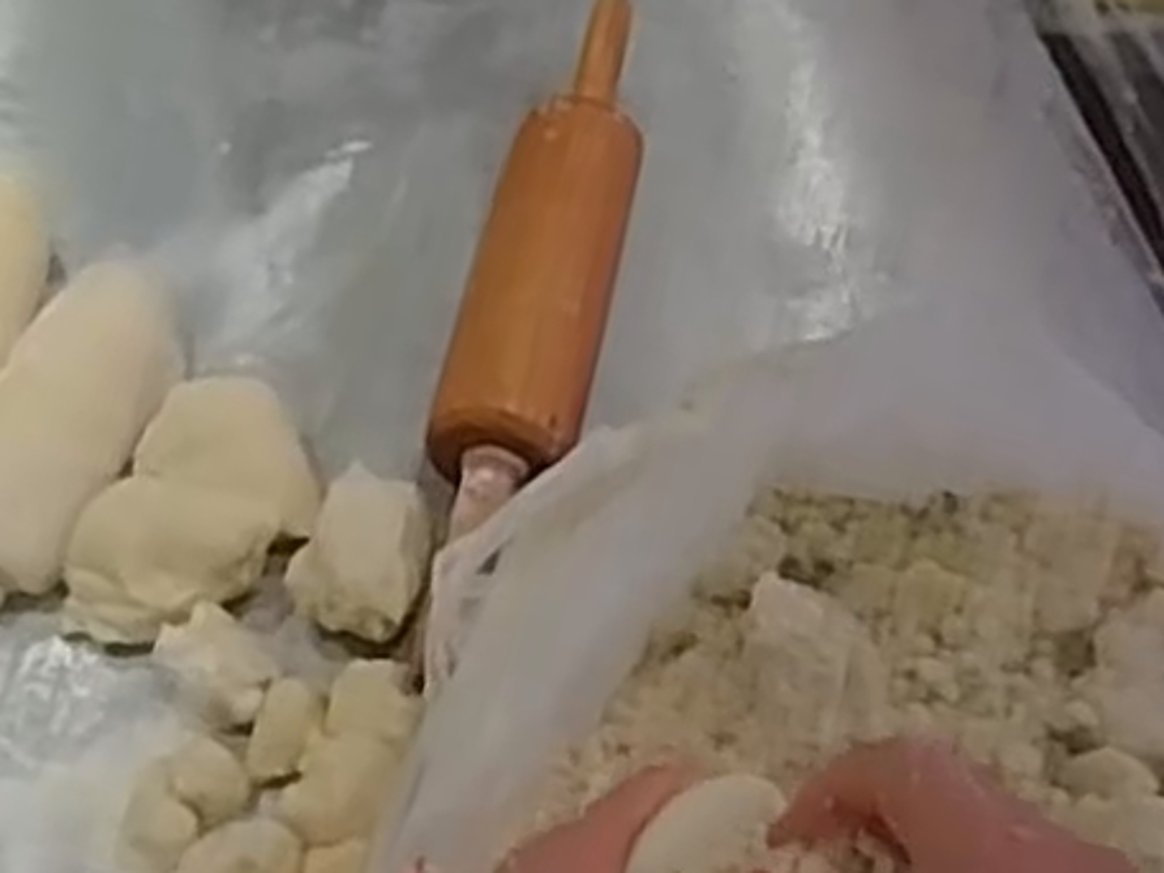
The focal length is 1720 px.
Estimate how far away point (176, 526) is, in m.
0.58
